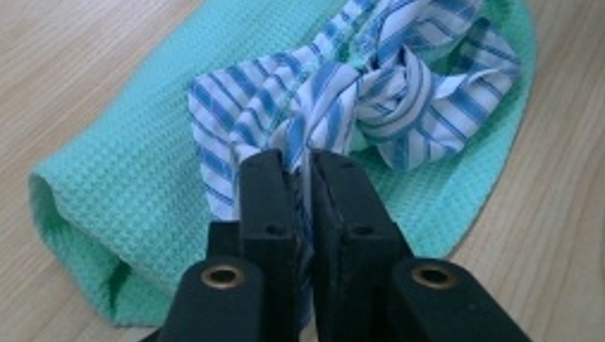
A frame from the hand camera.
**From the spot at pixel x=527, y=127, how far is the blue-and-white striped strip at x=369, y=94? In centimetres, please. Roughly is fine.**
8 cm

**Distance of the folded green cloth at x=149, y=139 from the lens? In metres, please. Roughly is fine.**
0.14 m

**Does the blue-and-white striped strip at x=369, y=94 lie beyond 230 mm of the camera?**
no

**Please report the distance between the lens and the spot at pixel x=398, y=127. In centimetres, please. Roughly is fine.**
13 cm

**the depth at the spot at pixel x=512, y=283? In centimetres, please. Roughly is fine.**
15 cm

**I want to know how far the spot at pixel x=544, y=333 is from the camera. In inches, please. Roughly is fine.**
6 in

